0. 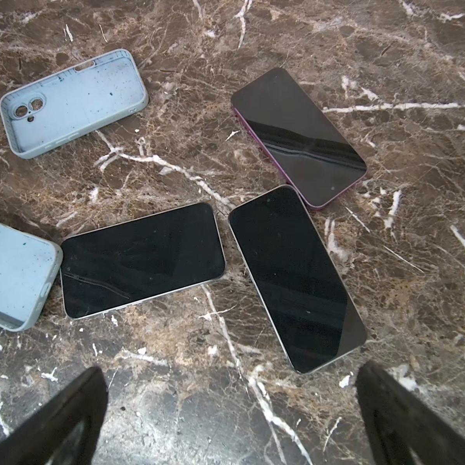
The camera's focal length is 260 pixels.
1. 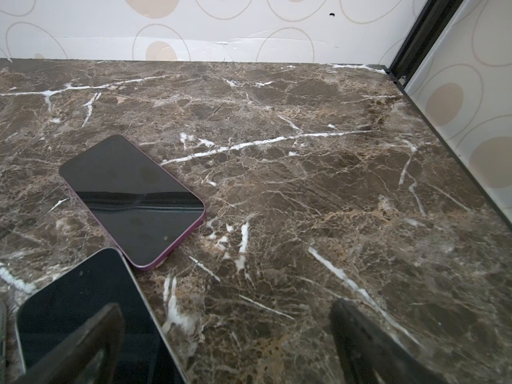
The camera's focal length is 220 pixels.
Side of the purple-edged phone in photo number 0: right.
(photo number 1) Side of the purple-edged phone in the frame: left.
